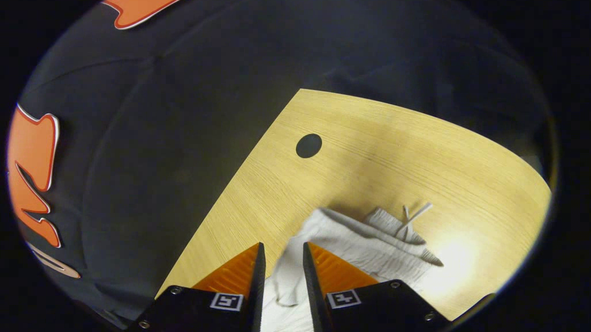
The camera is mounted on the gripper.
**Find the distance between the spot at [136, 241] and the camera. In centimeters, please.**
Maybe 30 centimeters.

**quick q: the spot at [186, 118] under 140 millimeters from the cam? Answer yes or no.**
no

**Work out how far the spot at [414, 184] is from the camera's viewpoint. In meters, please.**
I'd say 0.22 meters.

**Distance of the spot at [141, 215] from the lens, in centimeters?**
It's roughly 30 centimeters from the lens.

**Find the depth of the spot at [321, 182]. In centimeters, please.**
Roughly 30 centimeters.

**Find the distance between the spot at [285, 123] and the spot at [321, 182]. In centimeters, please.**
I'd say 21 centimeters.

